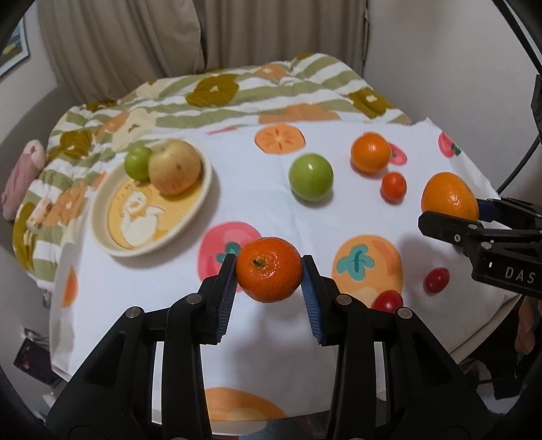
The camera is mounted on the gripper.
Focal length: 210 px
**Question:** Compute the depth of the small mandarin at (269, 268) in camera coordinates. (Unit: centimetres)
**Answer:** 10.0 cm

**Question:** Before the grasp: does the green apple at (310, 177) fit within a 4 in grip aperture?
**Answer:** yes

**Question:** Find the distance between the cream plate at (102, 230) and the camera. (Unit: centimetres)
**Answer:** 21.8 cm

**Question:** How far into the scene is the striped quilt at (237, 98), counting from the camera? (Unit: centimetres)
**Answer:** 75.0 cm

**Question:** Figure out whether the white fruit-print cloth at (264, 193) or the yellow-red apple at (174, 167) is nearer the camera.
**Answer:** the yellow-red apple

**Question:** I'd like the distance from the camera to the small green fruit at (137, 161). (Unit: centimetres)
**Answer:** 25.1 cm

